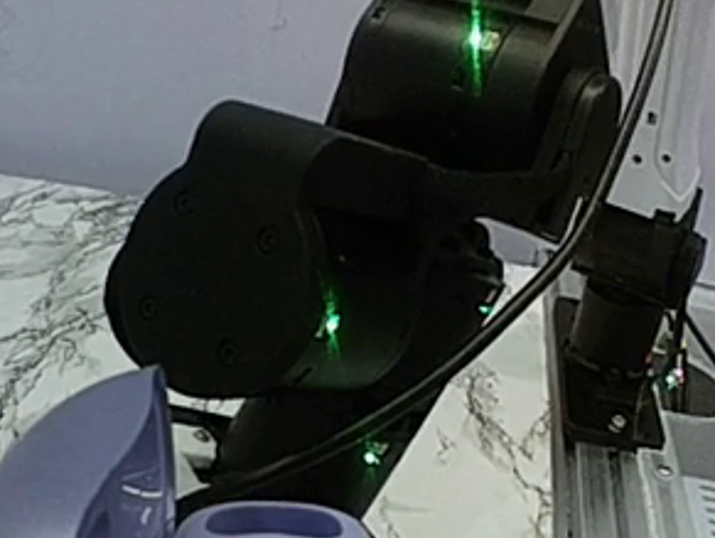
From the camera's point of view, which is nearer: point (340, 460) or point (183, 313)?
point (183, 313)
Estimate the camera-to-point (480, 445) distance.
48.6 cm
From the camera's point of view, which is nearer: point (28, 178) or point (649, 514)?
point (649, 514)
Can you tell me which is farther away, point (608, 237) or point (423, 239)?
point (608, 237)
